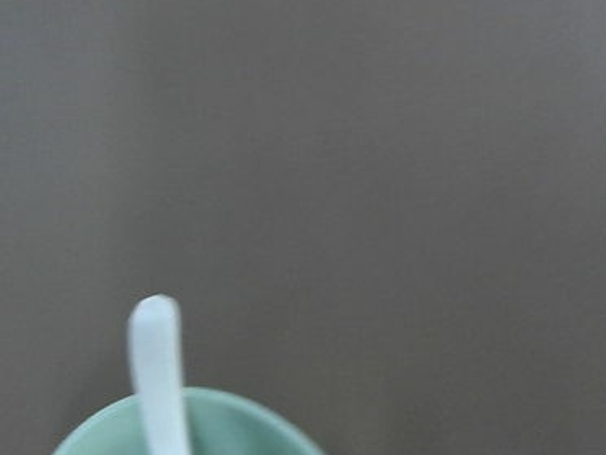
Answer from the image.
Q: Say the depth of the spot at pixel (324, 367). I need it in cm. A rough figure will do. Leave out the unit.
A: 30
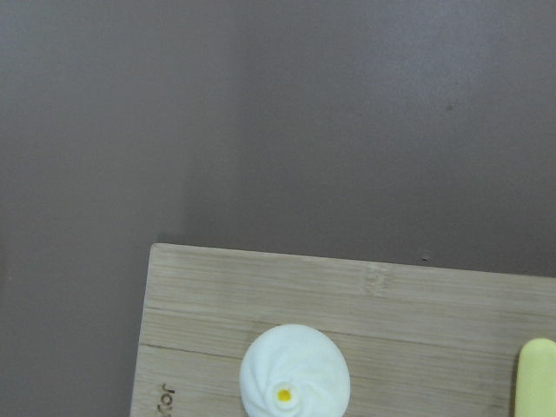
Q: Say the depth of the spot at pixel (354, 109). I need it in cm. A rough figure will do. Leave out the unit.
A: 26
